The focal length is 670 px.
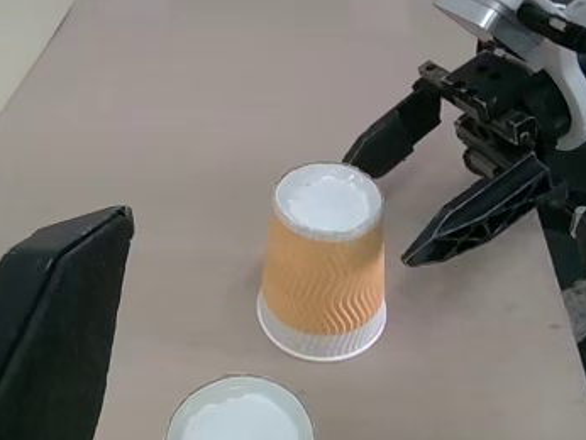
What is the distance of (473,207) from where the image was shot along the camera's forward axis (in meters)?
0.319

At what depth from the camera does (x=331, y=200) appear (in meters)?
0.308

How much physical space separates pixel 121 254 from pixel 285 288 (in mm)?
225

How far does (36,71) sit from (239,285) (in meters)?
0.286

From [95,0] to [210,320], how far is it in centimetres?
40.6

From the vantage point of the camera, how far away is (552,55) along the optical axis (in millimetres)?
307

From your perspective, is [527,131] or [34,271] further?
[527,131]

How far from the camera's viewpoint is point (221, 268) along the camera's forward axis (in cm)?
38.2

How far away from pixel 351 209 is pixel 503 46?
10.7cm

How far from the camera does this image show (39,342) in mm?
68

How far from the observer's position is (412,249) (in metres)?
0.327

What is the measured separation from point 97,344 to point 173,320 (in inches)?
10.75

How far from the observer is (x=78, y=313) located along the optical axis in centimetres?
7.9

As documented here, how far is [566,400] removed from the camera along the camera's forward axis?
0.321 meters

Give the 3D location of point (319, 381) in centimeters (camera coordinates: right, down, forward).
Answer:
(1.3, 7.9, 32.9)

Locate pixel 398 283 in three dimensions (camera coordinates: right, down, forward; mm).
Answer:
(59, 35, 374)

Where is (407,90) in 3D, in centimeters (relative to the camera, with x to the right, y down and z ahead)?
(8.9, -10.1, 51.3)

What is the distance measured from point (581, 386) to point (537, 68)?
0.515ft

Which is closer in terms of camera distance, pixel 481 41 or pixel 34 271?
pixel 34 271

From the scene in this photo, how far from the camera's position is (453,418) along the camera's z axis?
1.029ft
